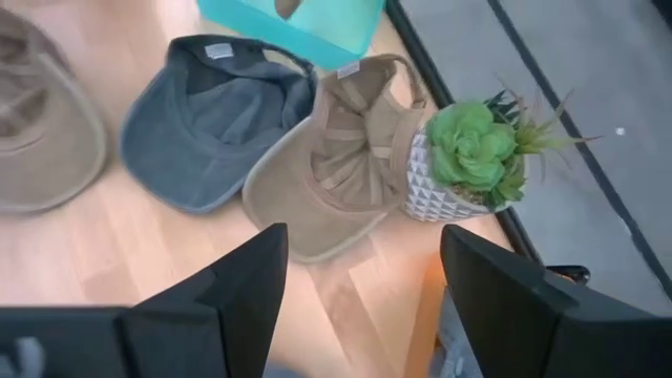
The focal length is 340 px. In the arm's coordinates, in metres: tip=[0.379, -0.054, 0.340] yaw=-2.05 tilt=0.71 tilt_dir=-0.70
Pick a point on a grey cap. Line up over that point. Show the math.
Grey cap: pixel (210, 110)
Spot straight below the gripper: (292, 288)
Error right in the picture ≈ -0.119 m
Error up in the picture ≈ 0.221 m
Picture right, in the arm's axes = (cos(yaw), sin(yaw)) = (cos(-2.05), sin(-2.05)) = (-0.461, -0.887)
Picture up, in the arm's axes = (-sin(yaw), cos(yaw)) = (0.887, -0.461)
Move = error right × picture right + error up × picture up = -0.119 × (-0.461, -0.887) + 0.221 × (0.887, -0.461) = (0.251, 0.004) m
Target = tip + move = (0.379, -0.054) + (0.251, 0.004) = (0.630, -0.050) m
Distance to move = √(0.251² + 0.004²) = 0.251 m
Lined up to begin with (within 0.02 m)? 0.251 ≥ 0.02, so no
